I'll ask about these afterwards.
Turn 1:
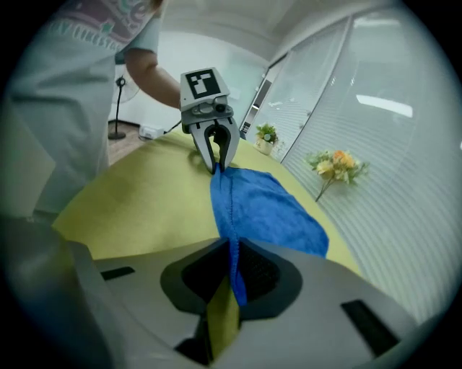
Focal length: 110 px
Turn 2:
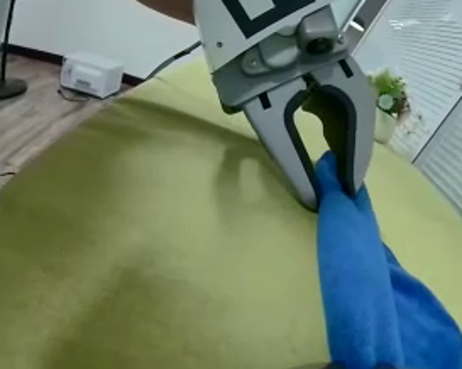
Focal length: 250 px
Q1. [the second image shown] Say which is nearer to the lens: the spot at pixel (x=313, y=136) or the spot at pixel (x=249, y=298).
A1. The spot at pixel (x=249, y=298) is closest.

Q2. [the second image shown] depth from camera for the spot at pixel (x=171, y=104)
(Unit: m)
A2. Its depth is about 0.297 meters.

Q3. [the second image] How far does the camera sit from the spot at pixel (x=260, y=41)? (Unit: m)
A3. Maybe 0.178 meters.

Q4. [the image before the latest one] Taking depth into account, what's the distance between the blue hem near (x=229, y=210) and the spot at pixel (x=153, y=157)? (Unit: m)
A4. ~0.168 meters

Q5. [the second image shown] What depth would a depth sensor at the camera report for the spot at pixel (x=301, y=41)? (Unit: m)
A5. Somewhere near 0.168 meters.

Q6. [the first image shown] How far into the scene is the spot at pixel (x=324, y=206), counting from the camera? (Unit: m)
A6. That's 0.366 meters.

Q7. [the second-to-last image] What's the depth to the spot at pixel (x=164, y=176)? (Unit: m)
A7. Roughly 0.152 meters.

